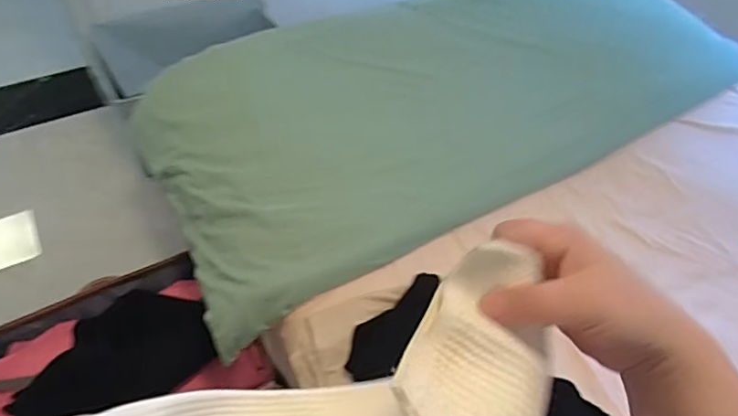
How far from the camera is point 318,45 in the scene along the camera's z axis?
1388 millimetres

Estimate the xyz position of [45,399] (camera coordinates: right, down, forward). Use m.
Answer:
(-0.632, 0.372, 1.063)

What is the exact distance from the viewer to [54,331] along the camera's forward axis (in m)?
1.292

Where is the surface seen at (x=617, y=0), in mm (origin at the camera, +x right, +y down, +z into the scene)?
(795, -662, 1622)

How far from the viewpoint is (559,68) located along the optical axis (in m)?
1.480

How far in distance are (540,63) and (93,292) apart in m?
1.362

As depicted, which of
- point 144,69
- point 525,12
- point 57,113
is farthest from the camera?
point 57,113

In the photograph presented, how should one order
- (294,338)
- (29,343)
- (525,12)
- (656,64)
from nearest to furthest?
(294,338) → (29,343) → (656,64) → (525,12)

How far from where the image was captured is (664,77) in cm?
141.9

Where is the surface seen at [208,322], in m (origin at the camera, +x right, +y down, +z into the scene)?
(-0.322, 0.229, 1.079)

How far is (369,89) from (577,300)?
111.6cm

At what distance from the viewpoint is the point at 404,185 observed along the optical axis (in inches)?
49.47

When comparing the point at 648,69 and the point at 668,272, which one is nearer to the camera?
the point at 668,272

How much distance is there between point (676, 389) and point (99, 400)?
44.55 inches

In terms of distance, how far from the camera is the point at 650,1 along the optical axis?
1605 millimetres

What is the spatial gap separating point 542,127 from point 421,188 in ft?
1.187

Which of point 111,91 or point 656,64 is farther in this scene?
point 111,91

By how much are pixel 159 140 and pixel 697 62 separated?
1433mm

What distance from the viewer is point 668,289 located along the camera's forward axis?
1.126 meters

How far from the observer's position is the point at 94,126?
1923mm

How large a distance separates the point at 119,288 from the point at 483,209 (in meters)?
0.969

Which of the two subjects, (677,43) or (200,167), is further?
(677,43)

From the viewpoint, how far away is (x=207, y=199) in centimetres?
116.6
